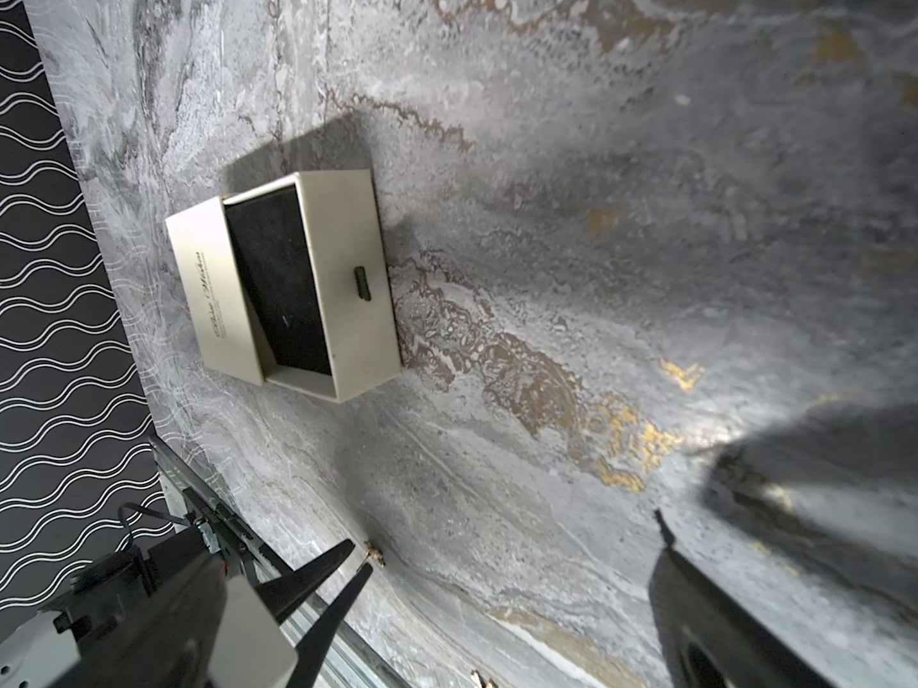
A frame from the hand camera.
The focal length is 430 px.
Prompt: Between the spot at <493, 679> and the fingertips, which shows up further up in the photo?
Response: In the photo, the fingertips appear further up.

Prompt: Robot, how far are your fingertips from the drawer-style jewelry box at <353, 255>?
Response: My estimate: 10.4cm.

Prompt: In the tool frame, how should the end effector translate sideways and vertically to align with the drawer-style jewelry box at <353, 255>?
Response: It's 3.4cm left and 4.1cm up.

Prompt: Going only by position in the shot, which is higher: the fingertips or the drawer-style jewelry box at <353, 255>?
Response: The drawer-style jewelry box at <353, 255> is higher in the shot.

